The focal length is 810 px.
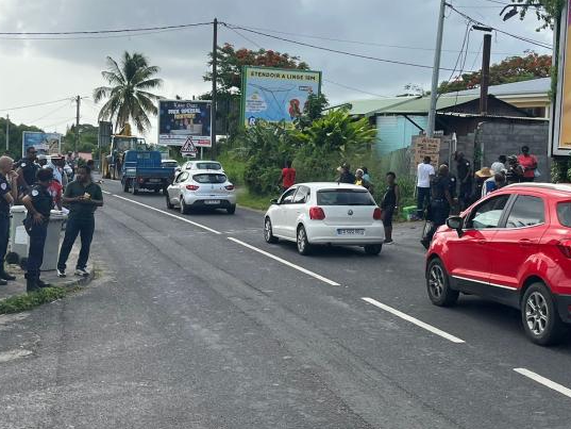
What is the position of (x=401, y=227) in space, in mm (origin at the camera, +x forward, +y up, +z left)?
(21963, -346, -3146)

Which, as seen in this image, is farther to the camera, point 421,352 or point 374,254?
point 374,254

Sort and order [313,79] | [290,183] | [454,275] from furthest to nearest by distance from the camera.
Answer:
1. [313,79]
2. [290,183]
3. [454,275]

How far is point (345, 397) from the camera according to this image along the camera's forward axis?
6.54 m

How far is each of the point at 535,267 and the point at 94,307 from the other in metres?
5.57

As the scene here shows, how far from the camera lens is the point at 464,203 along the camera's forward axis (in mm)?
19765

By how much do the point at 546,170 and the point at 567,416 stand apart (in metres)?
21.0

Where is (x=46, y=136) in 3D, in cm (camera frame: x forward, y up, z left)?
(7813, 743, 2285)

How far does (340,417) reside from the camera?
606cm

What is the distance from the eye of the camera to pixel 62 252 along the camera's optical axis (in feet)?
41.0

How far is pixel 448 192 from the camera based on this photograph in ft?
53.6

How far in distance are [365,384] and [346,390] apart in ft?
0.76

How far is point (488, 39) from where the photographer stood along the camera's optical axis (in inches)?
1201

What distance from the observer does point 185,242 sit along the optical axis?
718 inches

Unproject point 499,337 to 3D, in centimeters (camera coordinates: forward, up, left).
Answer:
(877, -134, -232)

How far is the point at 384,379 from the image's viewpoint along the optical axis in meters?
7.08

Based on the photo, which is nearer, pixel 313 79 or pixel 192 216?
pixel 192 216

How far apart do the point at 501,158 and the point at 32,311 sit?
13.5m

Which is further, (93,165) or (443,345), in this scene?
(93,165)

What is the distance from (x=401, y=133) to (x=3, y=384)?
28569 mm

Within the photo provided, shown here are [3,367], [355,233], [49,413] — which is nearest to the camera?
[49,413]

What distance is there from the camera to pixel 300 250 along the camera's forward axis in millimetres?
16275

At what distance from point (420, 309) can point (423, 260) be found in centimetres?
513
